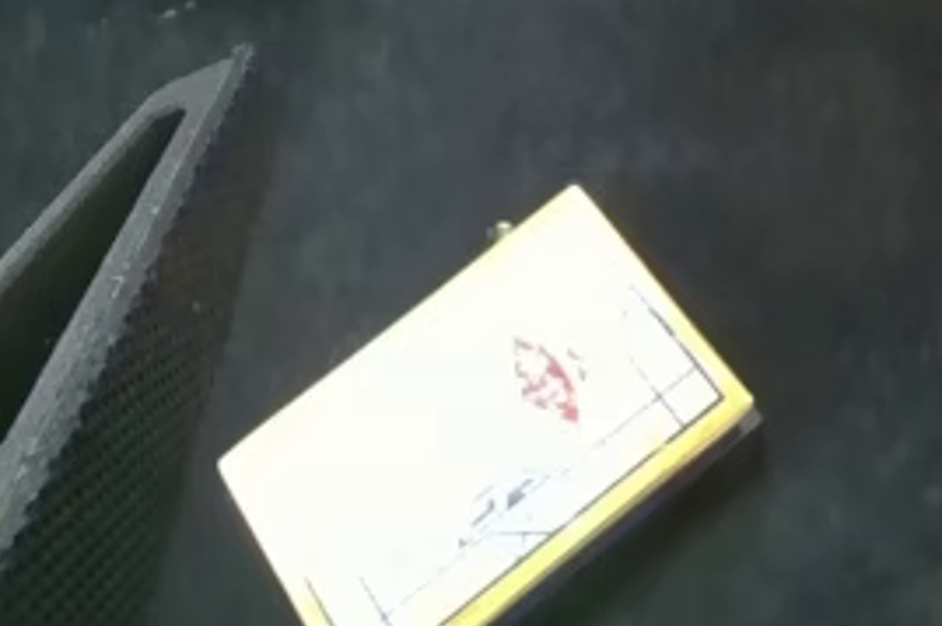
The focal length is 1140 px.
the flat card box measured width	0.062 m
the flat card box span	0.097 m
